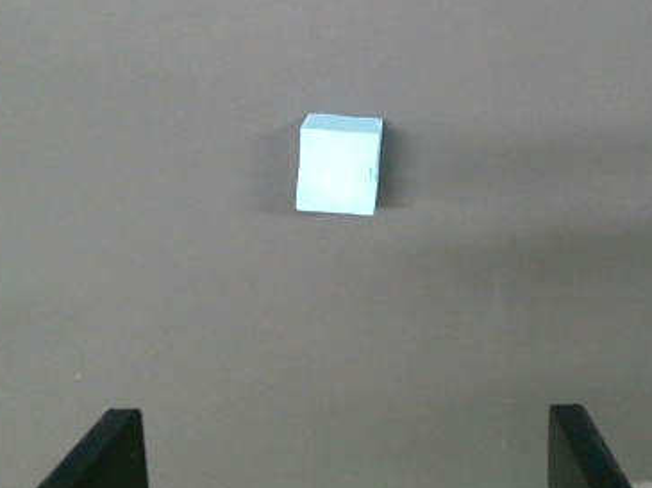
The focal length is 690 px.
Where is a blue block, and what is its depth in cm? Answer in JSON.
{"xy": [338, 181], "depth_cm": 50.3}
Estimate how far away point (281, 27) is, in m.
0.54
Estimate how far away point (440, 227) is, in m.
0.58
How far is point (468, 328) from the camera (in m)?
0.60
